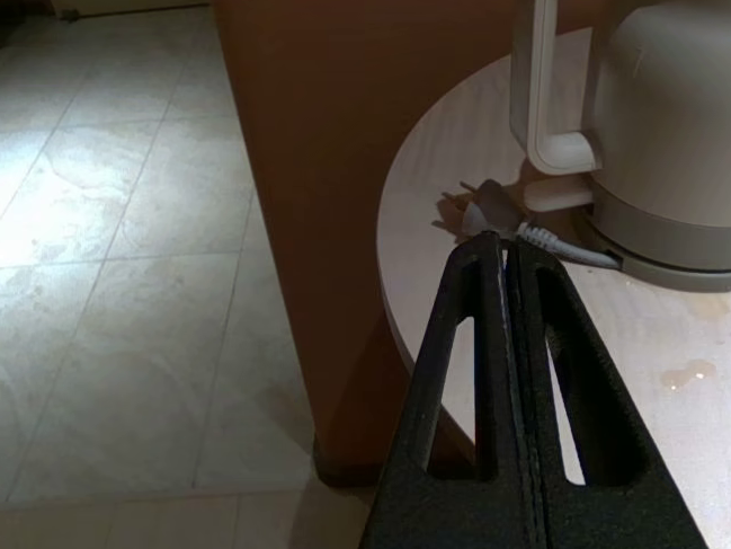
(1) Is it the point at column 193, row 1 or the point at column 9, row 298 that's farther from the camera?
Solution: The point at column 193, row 1
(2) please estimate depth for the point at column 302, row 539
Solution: 42.0 inches
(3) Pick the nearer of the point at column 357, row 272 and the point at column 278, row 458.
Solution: The point at column 357, row 272
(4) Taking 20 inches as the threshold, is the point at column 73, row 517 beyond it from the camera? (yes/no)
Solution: Yes
